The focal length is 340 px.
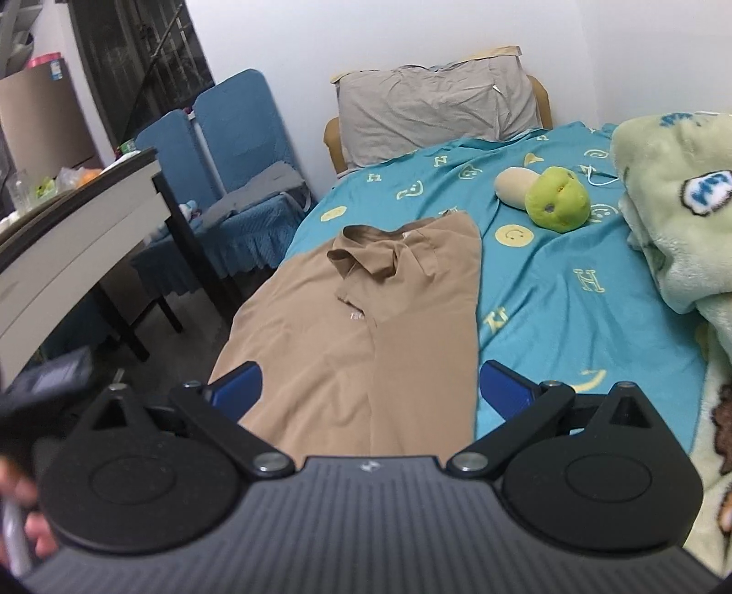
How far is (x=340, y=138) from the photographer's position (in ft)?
3.732

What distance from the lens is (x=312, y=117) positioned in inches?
49.26

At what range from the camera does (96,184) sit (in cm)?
53.3

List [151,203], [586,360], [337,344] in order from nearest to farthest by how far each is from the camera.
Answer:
[586,360] → [337,344] → [151,203]

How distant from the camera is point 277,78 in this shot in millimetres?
1169

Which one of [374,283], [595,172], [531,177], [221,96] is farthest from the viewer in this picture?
[221,96]

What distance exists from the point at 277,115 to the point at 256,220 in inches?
20.43

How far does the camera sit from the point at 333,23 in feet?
3.308

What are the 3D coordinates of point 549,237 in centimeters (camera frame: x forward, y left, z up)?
(49.1, -28.4, 7.8)

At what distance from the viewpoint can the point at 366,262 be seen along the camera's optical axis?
1.600ft

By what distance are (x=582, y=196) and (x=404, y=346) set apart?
400 mm

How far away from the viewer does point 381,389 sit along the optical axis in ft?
1.047

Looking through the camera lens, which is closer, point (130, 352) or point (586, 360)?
point (586, 360)

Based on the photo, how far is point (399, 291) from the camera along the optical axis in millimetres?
445

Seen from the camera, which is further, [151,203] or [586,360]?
[151,203]

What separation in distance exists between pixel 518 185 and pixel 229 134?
1.231 meters

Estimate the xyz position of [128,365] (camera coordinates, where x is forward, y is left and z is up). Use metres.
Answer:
(1.331, 1.202, -0.394)

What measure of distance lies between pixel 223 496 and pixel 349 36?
1391 millimetres

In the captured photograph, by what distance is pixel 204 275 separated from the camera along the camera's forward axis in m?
0.917

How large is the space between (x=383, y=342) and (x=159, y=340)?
1.517 metres

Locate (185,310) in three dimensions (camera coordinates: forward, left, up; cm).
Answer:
(157.9, 96.9, -12.5)

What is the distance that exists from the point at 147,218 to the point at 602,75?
1.574m

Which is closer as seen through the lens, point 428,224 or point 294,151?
point 428,224
